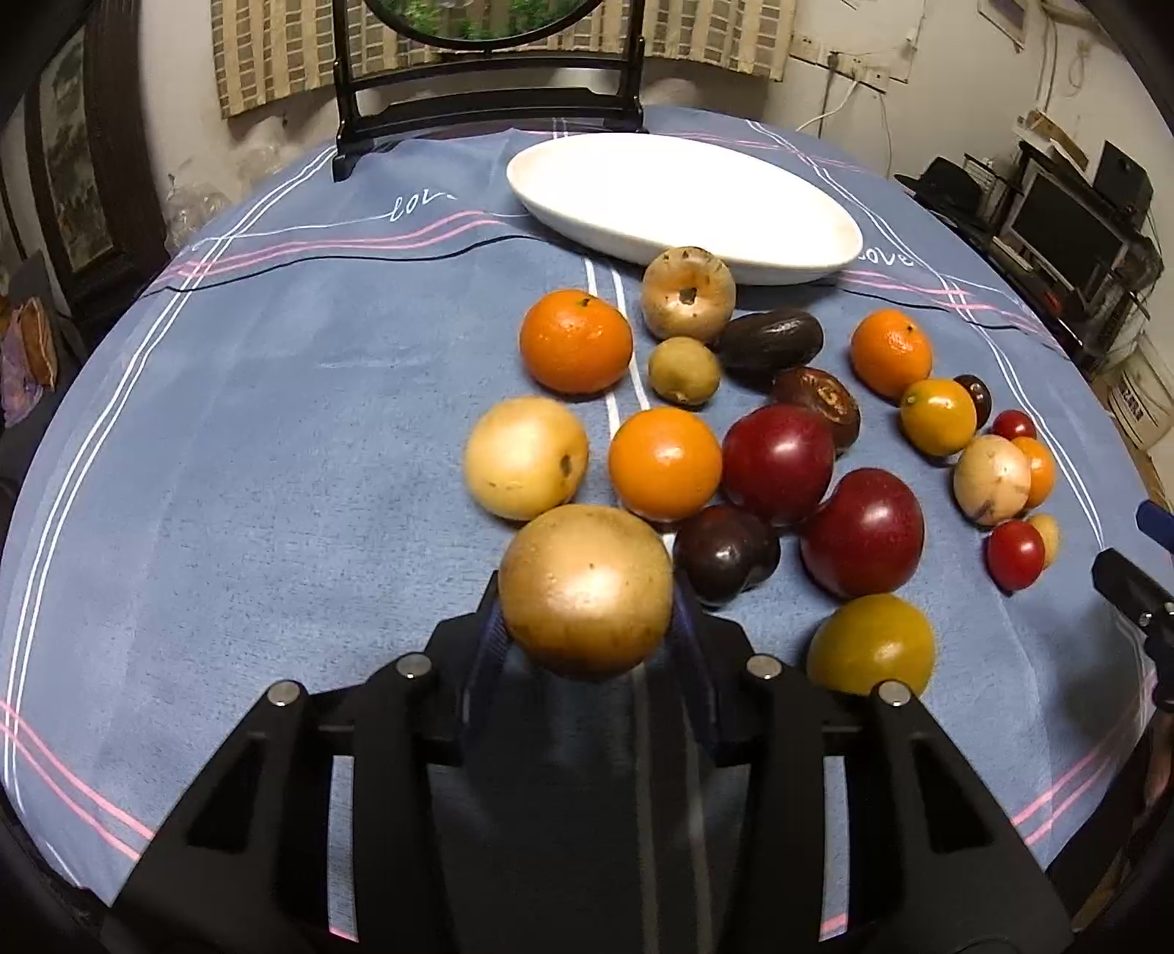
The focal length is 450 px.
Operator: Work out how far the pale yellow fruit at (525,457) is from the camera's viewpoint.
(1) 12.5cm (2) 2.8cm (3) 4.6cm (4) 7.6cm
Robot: 1
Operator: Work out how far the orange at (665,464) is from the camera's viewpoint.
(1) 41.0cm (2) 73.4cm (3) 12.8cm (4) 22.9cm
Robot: 3
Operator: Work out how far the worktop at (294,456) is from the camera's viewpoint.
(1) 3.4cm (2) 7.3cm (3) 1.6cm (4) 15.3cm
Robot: 4
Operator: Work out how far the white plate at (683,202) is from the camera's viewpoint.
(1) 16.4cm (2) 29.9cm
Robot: 2
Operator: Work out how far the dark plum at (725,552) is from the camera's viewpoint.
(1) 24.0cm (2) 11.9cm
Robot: 2
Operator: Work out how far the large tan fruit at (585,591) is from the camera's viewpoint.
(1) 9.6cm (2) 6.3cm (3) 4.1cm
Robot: 1
